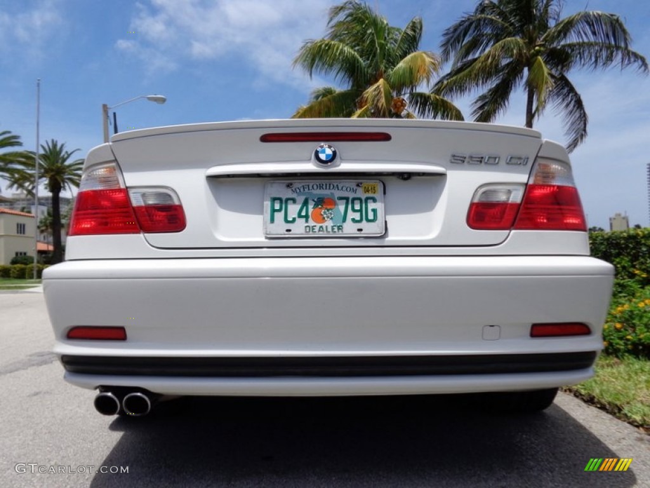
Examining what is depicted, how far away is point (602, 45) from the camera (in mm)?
14953

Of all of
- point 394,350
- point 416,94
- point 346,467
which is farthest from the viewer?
point 416,94

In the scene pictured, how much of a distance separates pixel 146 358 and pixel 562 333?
1606mm

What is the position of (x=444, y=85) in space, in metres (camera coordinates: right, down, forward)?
(3.57, -4.75, 15.75)

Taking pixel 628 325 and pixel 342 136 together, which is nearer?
pixel 342 136

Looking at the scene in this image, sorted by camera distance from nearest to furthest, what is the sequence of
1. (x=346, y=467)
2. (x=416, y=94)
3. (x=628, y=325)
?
(x=346, y=467)
(x=628, y=325)
(x=416, y=94)

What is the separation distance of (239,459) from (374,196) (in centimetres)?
139

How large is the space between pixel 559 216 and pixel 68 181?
38416 mm

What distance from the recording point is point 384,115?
13.1 m

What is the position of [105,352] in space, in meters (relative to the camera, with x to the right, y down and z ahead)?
(-0.84, 0.41, 2.01)

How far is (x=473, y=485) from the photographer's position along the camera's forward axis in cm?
218

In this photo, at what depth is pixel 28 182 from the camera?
3303 centimetres

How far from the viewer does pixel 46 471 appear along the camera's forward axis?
244 centimetres

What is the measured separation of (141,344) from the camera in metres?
2.01

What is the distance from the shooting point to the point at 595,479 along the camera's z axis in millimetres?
2252

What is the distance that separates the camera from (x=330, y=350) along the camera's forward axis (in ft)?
6.54

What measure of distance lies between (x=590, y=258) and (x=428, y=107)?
1337cm

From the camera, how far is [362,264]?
200cm

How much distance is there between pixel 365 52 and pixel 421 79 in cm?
261

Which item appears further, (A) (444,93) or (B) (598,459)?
(A) (444,93)

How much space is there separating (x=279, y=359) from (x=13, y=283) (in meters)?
30.6

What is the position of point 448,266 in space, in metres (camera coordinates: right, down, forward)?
(0.47, 0.09, 2.00)

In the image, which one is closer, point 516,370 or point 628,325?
point 516,370
